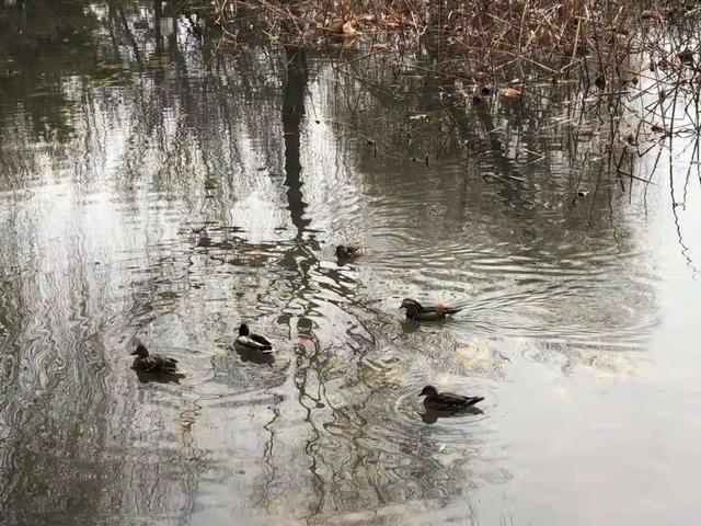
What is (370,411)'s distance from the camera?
443cm

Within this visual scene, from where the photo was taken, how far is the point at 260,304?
571cm

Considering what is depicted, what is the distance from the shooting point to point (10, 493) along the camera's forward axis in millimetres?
3936

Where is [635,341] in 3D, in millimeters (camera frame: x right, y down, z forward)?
(1659, 455, 4988)

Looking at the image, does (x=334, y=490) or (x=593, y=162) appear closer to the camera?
(x=334, y=490)

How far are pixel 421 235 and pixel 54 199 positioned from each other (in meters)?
3.57

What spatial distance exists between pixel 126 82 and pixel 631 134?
308 inches

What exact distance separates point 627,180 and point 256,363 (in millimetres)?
4476

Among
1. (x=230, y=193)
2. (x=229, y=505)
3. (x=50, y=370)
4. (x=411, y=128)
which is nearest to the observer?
(x=229, y=505)

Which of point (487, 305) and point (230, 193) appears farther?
point (230, 193)

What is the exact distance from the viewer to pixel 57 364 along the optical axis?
5.06 meters

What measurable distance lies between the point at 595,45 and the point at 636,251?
422cm

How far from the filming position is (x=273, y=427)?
4340 millimetres

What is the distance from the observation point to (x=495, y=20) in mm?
11273

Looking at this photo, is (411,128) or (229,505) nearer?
(229,505)

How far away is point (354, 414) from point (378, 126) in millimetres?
6148

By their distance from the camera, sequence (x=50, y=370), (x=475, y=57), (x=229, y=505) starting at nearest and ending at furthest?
(x=229, y=505) → (x=50, y=370) → (x=475, y=57)

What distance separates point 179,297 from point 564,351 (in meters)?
2.58

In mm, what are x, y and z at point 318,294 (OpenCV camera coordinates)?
(-219, 212, 5824)

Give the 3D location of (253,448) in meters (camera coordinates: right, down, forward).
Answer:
(-0.47, 0.91, 4.19)

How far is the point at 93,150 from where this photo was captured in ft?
31.4

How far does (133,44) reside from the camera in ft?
55.9

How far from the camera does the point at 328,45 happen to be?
1504cm
